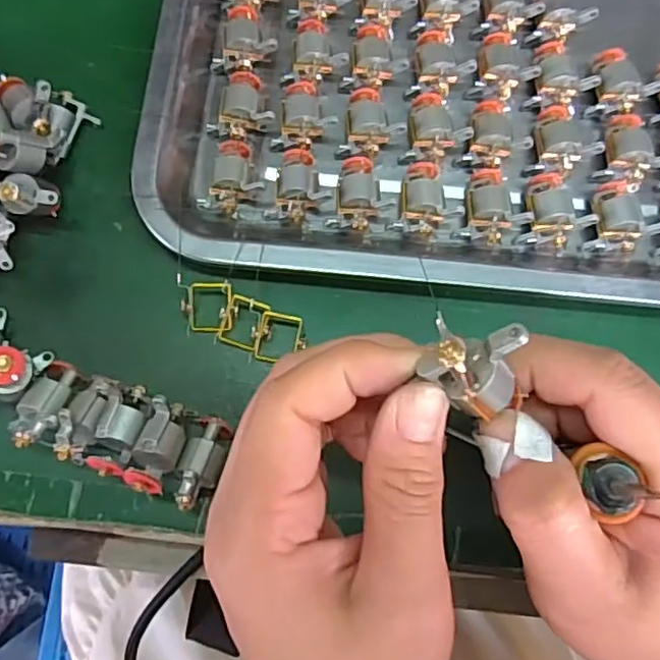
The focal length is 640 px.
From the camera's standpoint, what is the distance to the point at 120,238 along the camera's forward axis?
0.283 metres

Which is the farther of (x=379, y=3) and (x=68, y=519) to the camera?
(x=379, y=3)

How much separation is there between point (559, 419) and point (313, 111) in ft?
0.574

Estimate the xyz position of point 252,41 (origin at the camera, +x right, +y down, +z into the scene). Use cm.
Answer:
(-3.6, -13.6, 28.9)

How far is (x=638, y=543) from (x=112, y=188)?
247 millimetres

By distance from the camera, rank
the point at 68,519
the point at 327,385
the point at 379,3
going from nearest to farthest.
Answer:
the point at 327,385, the point at 68,519, the point at 379,3

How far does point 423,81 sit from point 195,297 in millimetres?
145

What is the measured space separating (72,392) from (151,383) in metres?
0.033

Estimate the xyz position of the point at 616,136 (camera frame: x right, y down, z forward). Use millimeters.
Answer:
(130, -89, 282)

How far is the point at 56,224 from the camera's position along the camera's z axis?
0.283 m

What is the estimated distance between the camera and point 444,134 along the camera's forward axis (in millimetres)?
280

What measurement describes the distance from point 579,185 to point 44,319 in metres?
0.250

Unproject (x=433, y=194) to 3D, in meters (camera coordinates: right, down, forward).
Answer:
(0.045, -0.061, 0.272)

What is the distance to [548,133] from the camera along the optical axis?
282mm

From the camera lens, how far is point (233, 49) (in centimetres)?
28.8

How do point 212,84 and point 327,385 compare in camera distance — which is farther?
point 212,84

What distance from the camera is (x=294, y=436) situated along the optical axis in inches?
6.18

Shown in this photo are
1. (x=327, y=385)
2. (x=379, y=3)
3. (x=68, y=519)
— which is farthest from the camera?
(x=379, y=3)

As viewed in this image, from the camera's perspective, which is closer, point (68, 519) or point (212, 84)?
point (68, 519)

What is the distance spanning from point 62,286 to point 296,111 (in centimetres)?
12.8

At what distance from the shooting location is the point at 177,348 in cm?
27.4

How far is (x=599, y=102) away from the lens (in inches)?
11.45

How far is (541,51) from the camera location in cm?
29.6
